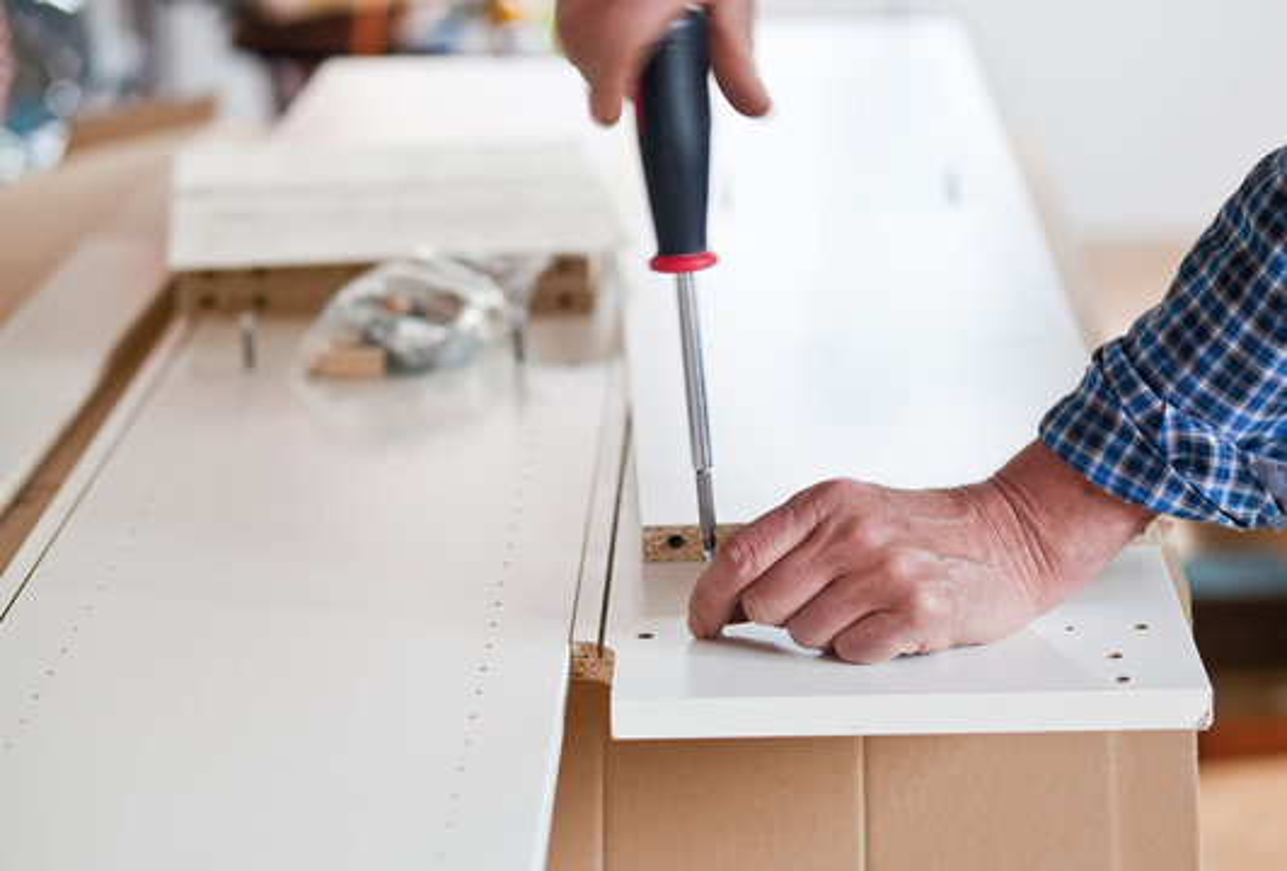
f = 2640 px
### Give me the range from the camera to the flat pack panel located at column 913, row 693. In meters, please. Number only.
1.195

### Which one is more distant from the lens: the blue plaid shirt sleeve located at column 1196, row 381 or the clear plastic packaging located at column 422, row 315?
clear plastic packaging

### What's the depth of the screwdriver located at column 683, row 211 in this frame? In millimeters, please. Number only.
1238

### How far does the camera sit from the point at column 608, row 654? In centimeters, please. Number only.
124.8

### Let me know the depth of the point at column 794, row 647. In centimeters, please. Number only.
124.6

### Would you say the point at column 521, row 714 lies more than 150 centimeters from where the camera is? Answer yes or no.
No

